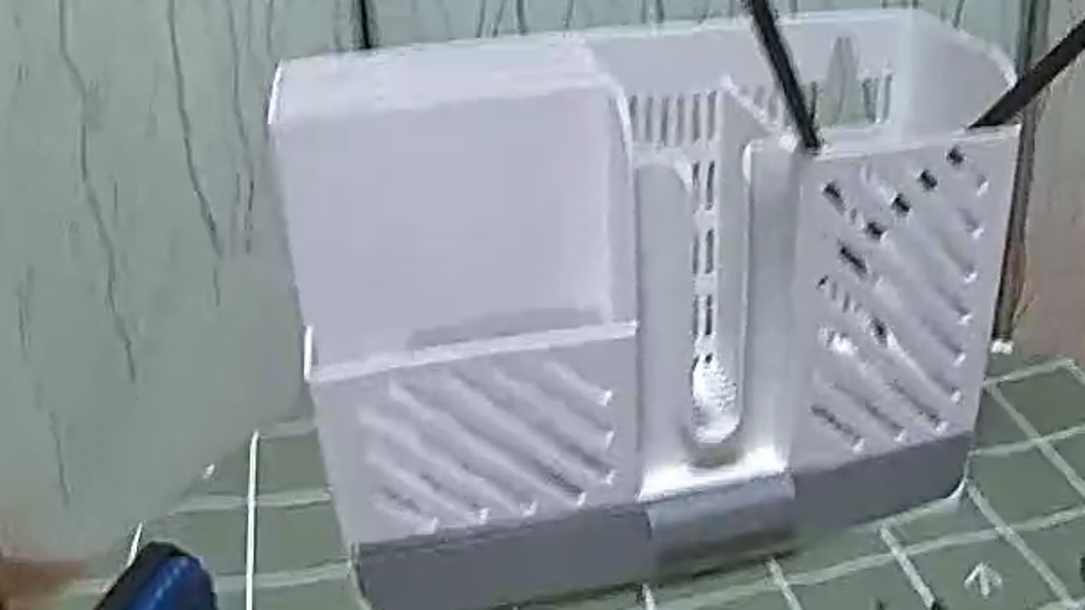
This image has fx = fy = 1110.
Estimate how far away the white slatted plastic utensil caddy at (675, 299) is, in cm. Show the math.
Real span ≈ 23.8 cm
Opposite edges: (305, 346), (1004, 258)
Span in the image = √((1004 − 305)² + (346 − 258)²) = 705 px
Depth = focal length × real span / span in the image = 1110 × 23.8 / 705 = 37.5 cm
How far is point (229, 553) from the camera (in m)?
0.40
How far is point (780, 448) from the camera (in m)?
0.39
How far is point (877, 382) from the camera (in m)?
0.39
